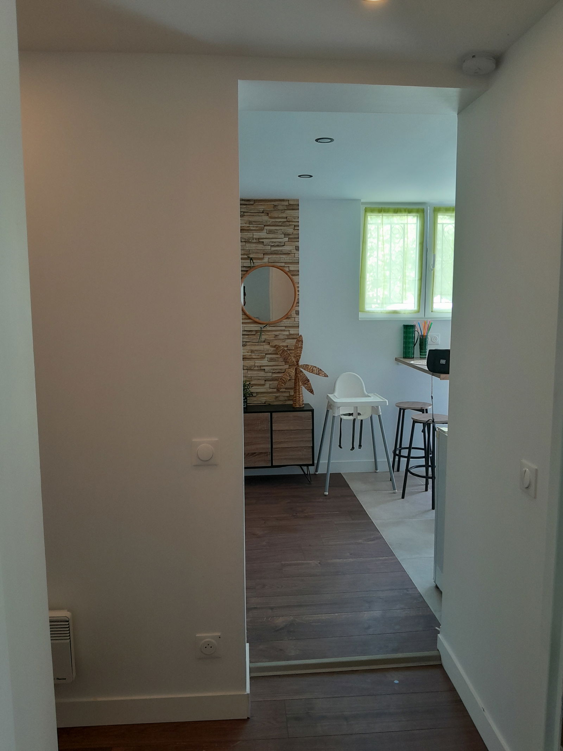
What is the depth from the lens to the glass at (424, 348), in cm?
480.8
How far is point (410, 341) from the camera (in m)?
4.74
